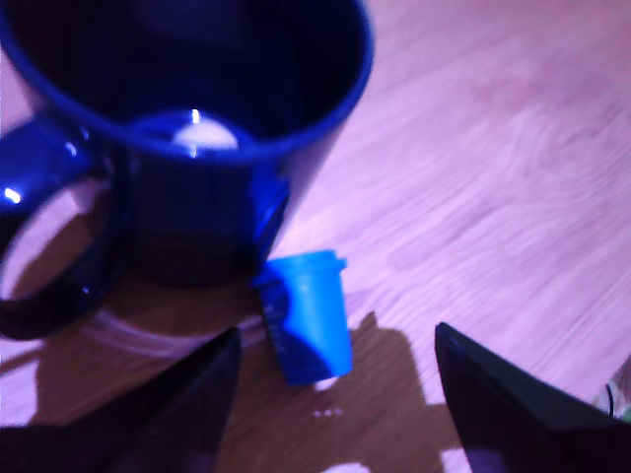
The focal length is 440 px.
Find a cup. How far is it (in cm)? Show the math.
Position in the image: (301, 295)
Endpoints: (297, 256), (320, 379)
Span in the image = √((320 − 297)² + (379 − 256)²) = 125 px
Actual span ≈ 4.2 cm
Depth = focal length × actual span / span in the image = 440 × 4.2 / 125 = 14.8 cm
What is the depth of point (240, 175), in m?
0.093
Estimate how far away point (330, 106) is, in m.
0.126
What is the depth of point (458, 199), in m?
0.220
